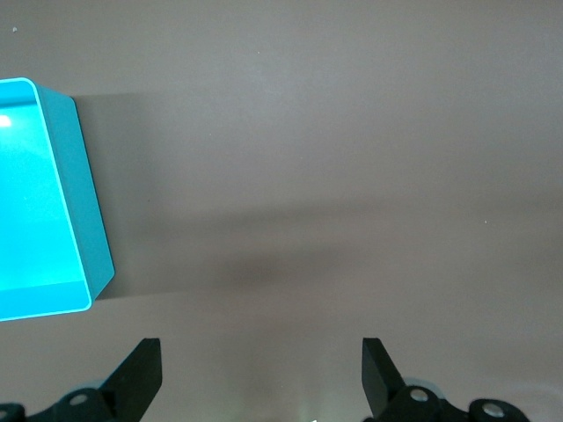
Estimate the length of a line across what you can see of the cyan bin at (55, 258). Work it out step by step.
Physical size ≈ 31.9 cm
Opposite edges: (57, 92), (57, 313)
Size in pixels = 313 - 92 = 221 px
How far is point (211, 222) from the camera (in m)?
0.574
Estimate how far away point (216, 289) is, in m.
0.603
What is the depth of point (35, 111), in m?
0.521
